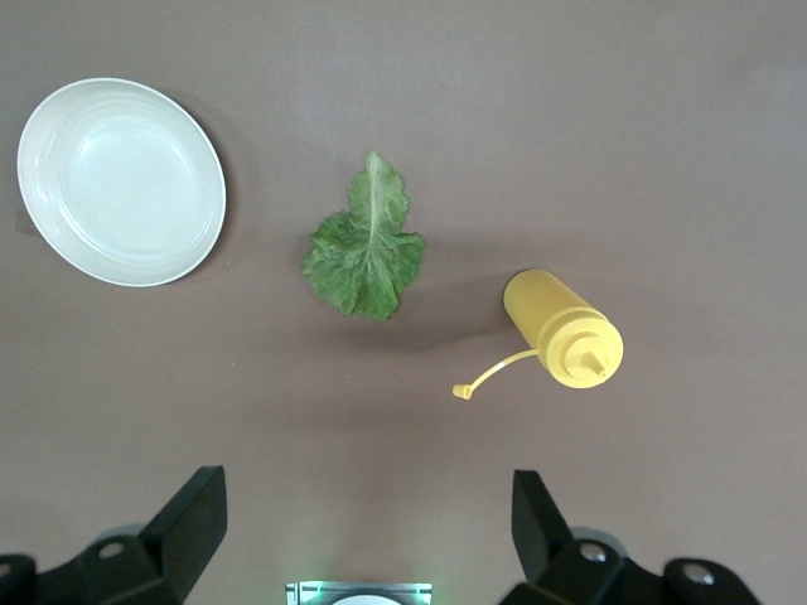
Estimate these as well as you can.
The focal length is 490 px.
Operator: For a person standing where the camera is and facing the same way, which hand, left or right, is farther from the yellow bottle at pixel [573, 339]?
Robot: left
Operator: Copying the photo's arrangement of the green lettuce leaf at pixel [362, 261] and the yellow bottle at pixel [573, 339] onto a shelf, which side would the green lettuce leaf at pixel [362, 261] occupy, left or right?
Robot: left
